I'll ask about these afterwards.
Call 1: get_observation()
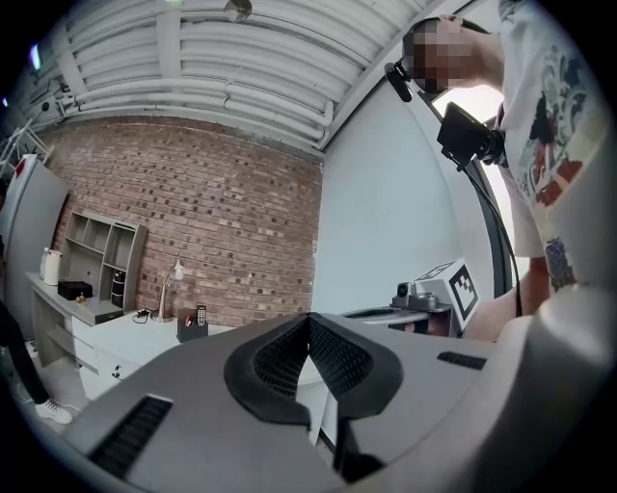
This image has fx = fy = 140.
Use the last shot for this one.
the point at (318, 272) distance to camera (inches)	48.1
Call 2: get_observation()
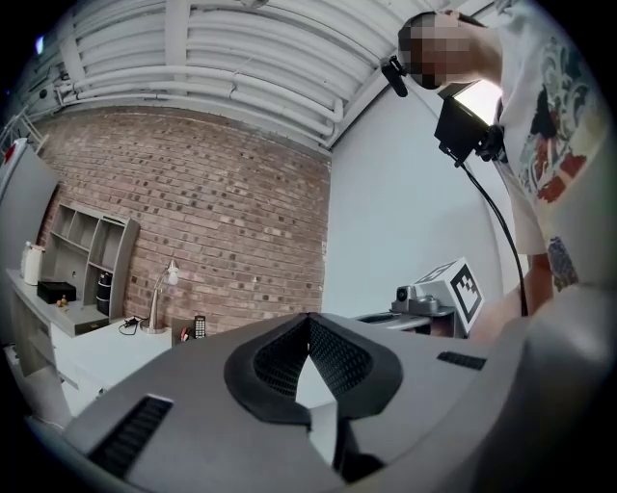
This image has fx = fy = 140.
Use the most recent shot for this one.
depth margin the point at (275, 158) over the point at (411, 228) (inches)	20.0
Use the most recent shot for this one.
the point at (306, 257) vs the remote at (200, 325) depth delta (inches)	23.8
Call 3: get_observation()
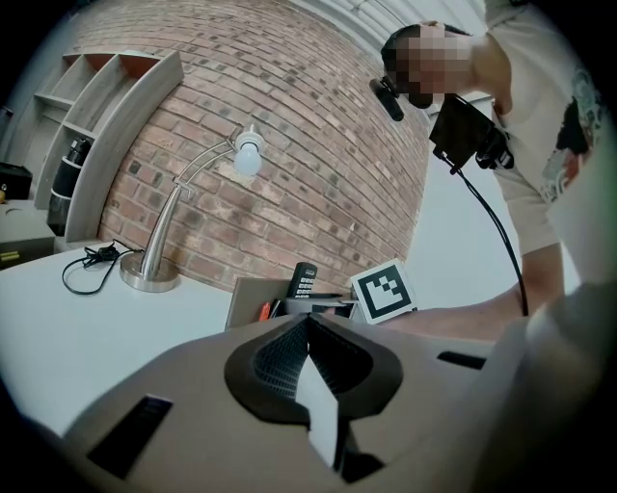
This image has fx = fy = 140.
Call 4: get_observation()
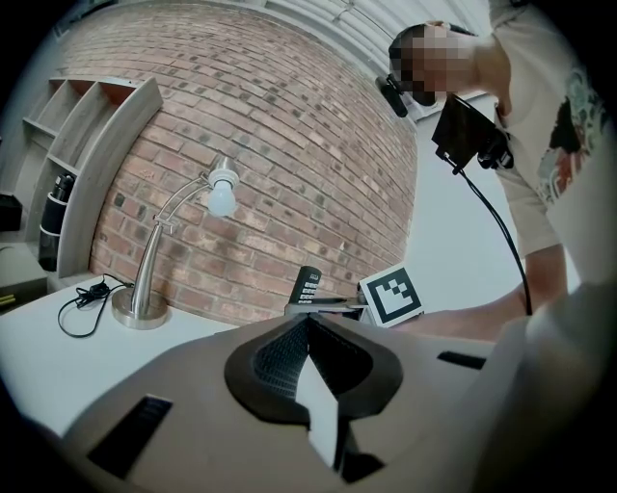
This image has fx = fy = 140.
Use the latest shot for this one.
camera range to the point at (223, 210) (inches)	8.7
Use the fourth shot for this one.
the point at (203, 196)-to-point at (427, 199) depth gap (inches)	18.6
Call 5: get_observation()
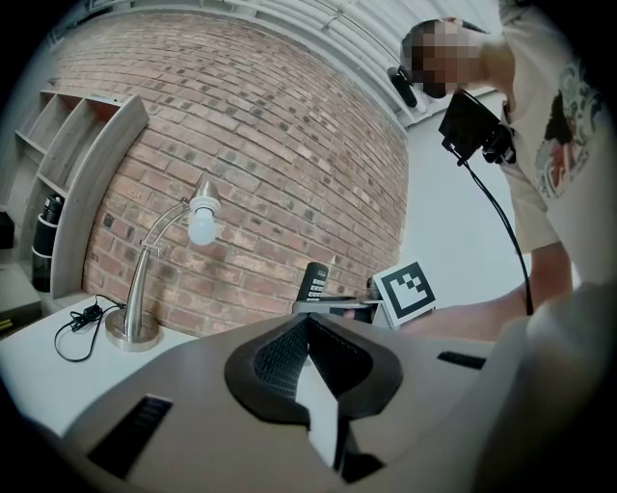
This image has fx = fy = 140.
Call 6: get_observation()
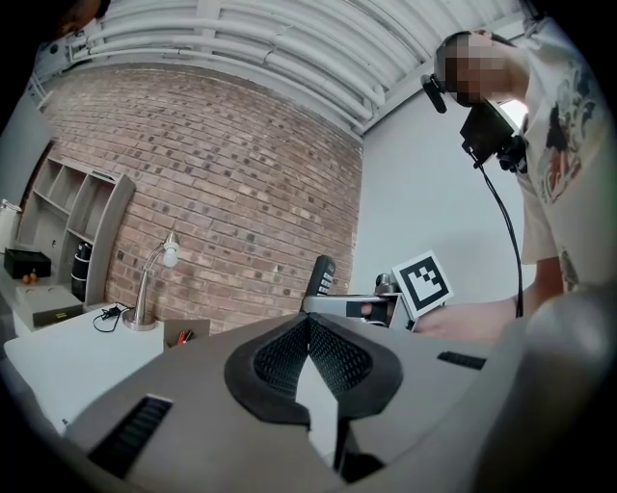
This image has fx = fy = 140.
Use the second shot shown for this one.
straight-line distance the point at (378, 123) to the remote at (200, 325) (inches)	75.2
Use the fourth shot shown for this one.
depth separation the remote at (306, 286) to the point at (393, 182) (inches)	21.1
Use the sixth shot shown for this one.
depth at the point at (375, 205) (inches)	39.9
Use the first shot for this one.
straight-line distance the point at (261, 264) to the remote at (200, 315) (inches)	21.9
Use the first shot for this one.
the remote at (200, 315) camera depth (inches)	25.2
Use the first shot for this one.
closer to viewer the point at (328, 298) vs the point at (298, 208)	point at (328, 298)
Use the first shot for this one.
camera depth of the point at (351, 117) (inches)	50.9
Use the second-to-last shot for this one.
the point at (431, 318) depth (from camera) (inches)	5.3
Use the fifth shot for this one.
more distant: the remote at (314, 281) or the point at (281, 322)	remote at (314, 281)
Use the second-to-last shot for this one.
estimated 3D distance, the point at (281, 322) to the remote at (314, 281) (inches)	5.6
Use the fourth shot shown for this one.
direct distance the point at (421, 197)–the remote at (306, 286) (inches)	43.8
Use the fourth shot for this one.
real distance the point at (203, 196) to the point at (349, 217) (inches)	21.3
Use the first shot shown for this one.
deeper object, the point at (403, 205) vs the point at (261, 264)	point at (261, 264)
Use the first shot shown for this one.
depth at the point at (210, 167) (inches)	40.6
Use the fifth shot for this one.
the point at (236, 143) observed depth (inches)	15.9
